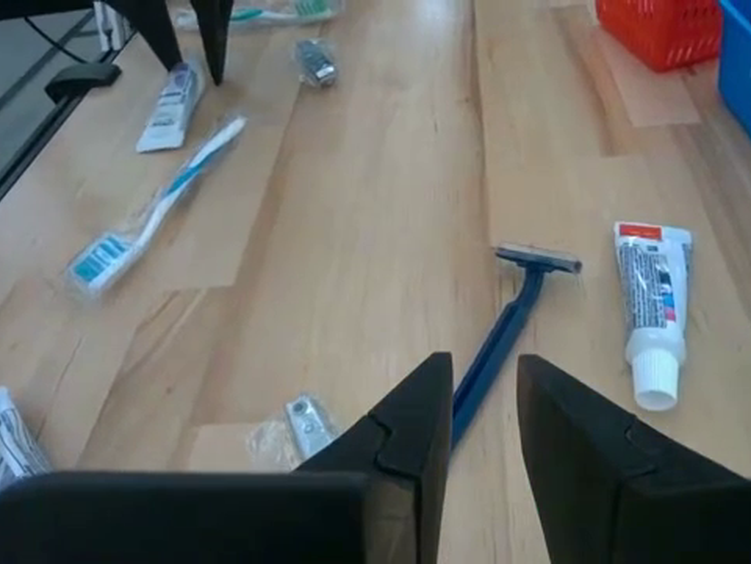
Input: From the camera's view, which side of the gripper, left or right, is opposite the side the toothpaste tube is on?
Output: left
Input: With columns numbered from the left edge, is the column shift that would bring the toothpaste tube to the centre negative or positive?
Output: negative
